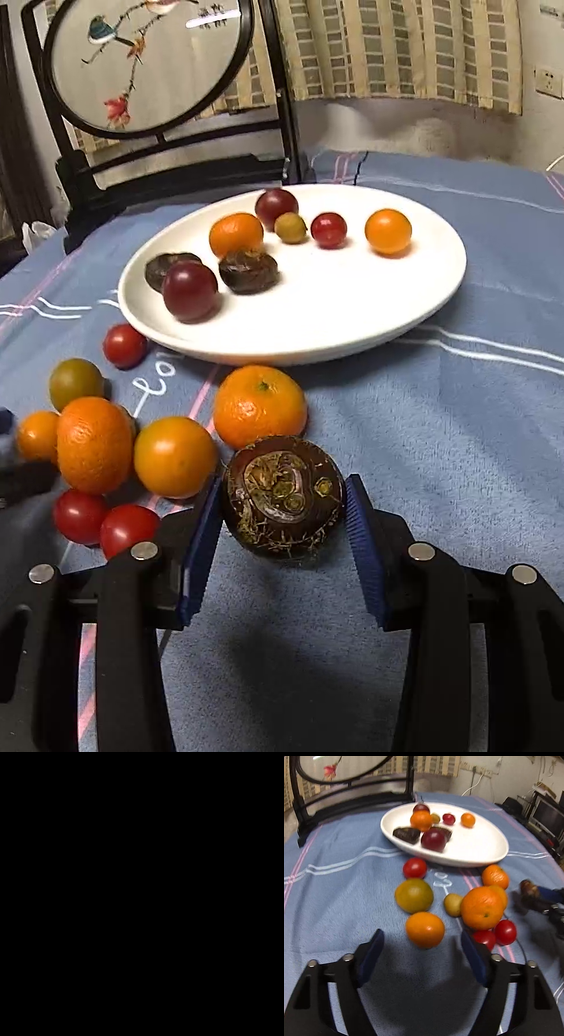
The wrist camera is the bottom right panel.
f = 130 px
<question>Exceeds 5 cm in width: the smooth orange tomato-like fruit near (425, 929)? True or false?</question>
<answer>False.</answer>
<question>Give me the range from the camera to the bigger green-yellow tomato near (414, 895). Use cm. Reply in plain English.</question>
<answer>That's 12.9 cm.</answer>
